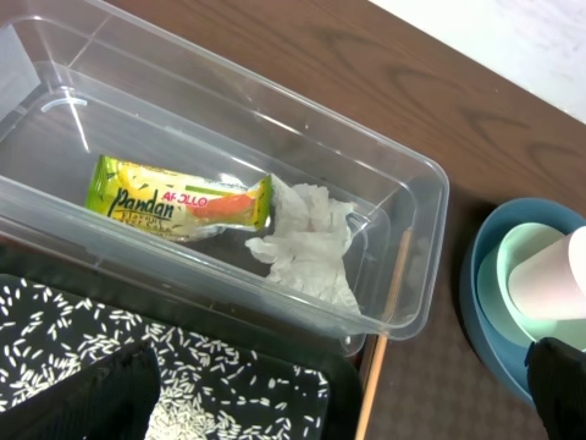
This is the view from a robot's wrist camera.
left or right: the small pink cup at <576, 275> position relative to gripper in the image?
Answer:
Right
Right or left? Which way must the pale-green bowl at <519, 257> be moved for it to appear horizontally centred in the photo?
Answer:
Left
